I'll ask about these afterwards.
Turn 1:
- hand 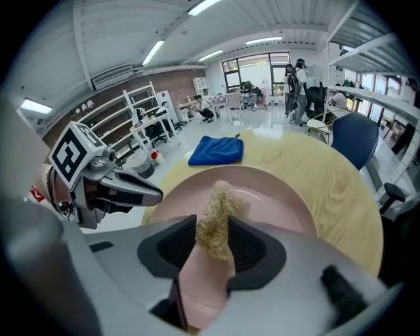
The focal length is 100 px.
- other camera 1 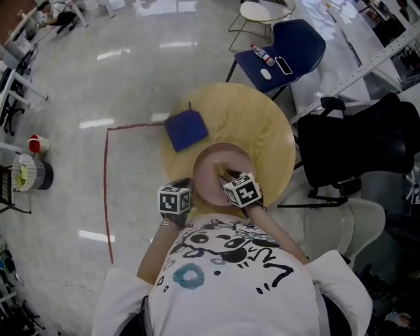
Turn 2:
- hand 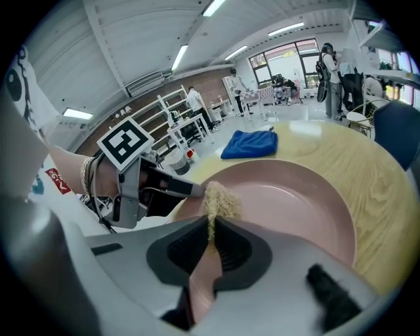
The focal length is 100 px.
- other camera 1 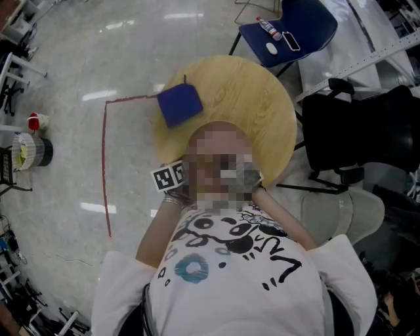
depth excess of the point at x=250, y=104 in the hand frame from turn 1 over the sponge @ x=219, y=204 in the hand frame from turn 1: 3.4 m
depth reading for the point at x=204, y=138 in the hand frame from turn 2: 3.0 m
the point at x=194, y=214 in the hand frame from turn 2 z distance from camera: 0.2 m
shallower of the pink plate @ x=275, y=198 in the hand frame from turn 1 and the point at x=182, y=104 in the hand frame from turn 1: The pink plate @ x=275, y=198 in the hand frame from turn 1
